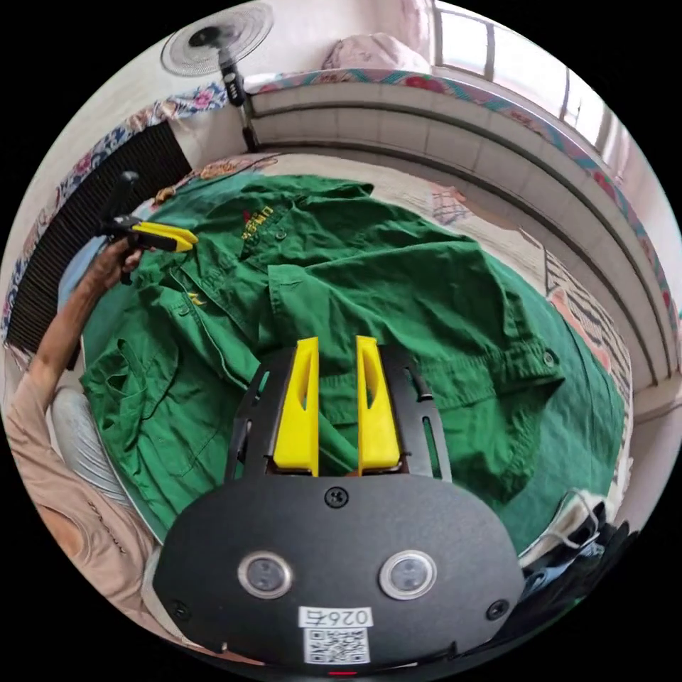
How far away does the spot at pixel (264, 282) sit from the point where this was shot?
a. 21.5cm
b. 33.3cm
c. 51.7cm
b
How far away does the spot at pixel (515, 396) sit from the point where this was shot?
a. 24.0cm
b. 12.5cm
a
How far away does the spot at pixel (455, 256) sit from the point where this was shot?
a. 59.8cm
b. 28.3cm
b
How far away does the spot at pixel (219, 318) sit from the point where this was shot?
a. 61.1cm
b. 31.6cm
b
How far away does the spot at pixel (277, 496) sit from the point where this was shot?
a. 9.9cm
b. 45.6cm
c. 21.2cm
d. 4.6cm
d
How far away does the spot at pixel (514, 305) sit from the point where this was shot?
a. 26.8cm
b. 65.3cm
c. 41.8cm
a
